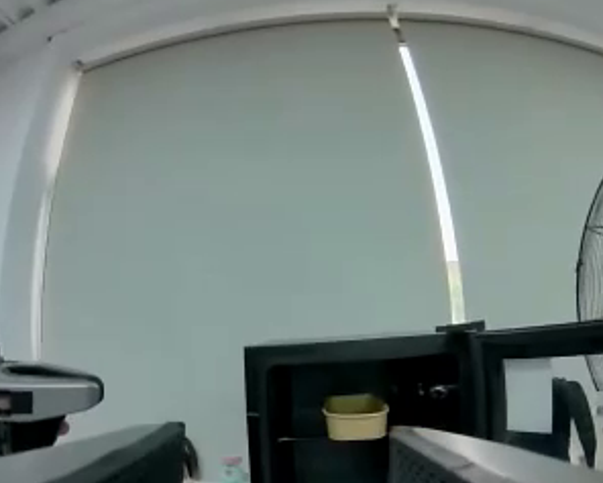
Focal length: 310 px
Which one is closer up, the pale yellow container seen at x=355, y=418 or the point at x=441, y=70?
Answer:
I'd say the pale yellow container seen at x=355, y=418.
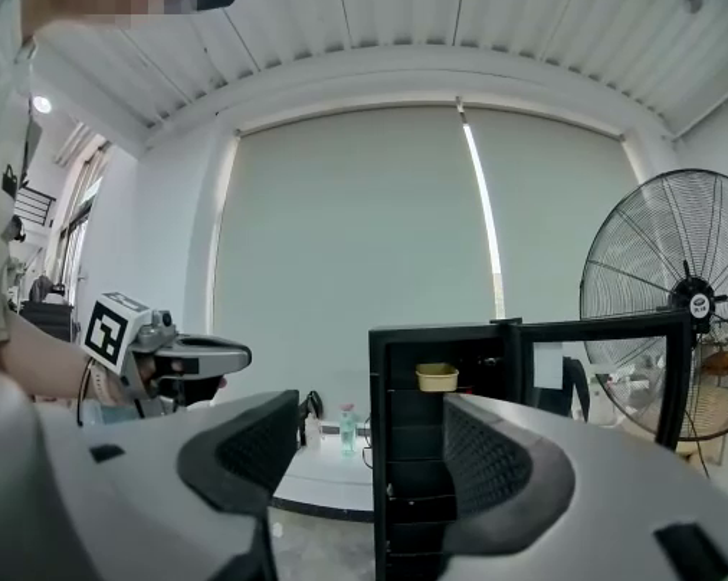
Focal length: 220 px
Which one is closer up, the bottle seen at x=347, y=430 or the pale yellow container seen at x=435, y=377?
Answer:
I'd say the pale yellow container.
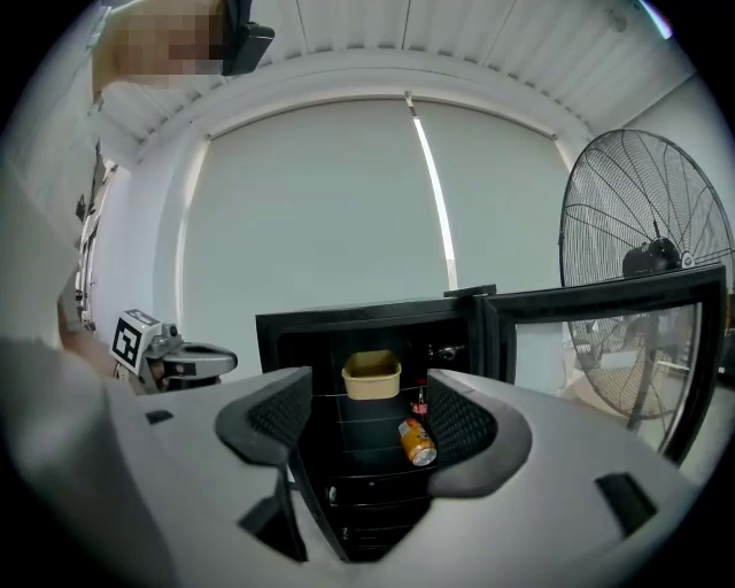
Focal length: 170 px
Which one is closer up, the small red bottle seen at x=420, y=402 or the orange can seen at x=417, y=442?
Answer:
I'd say the orange can.
